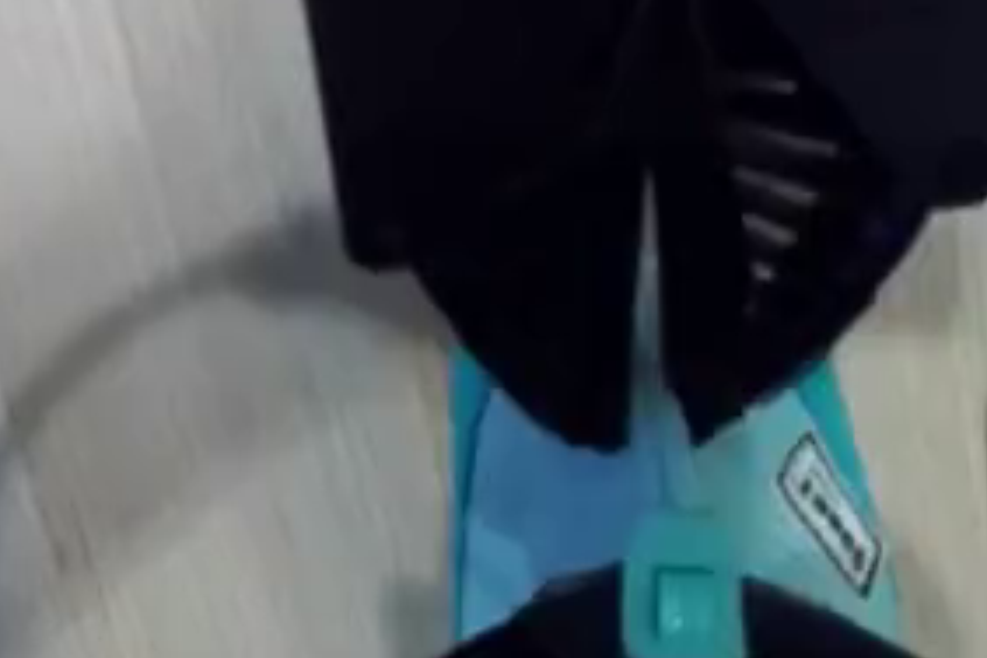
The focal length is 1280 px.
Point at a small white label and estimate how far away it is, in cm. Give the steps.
Position in the image: (817, 495)
Endpoints: (790, 453), (872, 584)
Span in the image = sqrt((872 - 790)^2 + (584 - 453)^2) = 155 px
True span ≈ 2.8 cm
Distance = focal length * true span / span in the image = 1280 * 2.8 / 155 = 23.1 cm
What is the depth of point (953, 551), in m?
0.33
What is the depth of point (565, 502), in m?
0.23
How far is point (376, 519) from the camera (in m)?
0.30
